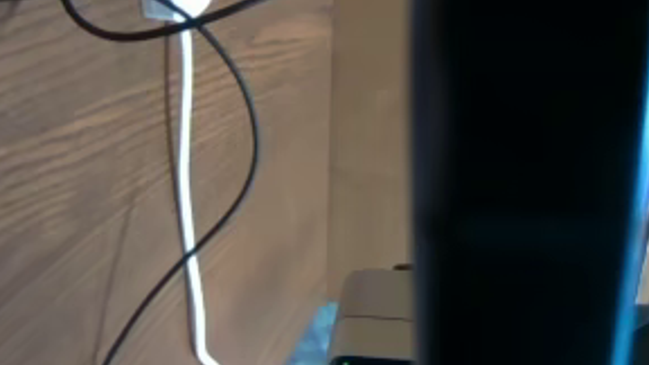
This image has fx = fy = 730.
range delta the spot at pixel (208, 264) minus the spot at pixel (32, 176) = 9.4 in.
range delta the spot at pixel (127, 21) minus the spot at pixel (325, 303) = -22.9 in.
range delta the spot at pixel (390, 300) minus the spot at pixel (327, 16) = -29.9 in.
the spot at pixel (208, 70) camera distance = 25.1 in.
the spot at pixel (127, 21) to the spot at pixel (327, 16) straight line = 17.4 in.
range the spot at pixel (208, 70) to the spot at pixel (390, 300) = 19.6 in.
